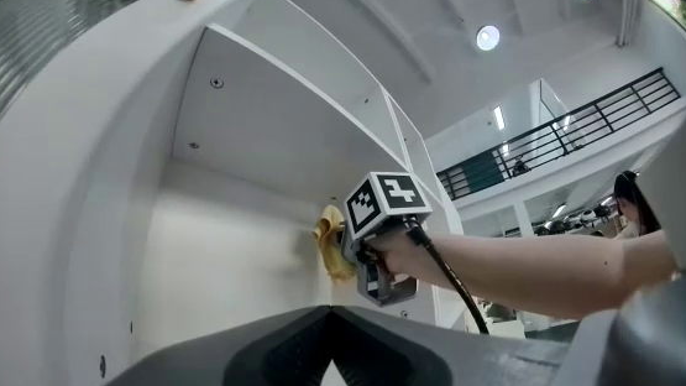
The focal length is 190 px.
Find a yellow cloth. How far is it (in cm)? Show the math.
Pixel: (340, 270)
Edges: (324, 209), (341, 280)
Apparent size = √((341 - 324)² + (280 - 209)²) = 73 px
True size ≈ 14.4 cm
Depth = focal length · true size / apparent size = 190 · 14.4 / 73 = 37.5 cm
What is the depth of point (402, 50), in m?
2.30
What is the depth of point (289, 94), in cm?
19.5
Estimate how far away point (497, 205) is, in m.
2.83
